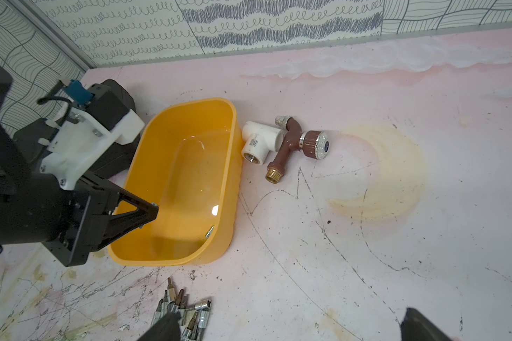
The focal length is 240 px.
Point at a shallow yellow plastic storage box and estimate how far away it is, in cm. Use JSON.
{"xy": [185, 172], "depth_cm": 40.9}
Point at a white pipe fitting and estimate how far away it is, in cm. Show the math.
Position in the image: (264, 137)
Edges: (245, 140), (279, 148)
Size in the image = √((279 − 245)² + (148 − 140)²) = 35 px
Physical size ≈ 5.4 cm
Distance = focal length × physical size ÷ size in the image = 240 × 5.4 ÷ 35 = 37.0 cm
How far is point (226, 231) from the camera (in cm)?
30.8
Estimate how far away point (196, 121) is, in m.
0.41
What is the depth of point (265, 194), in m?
0.36
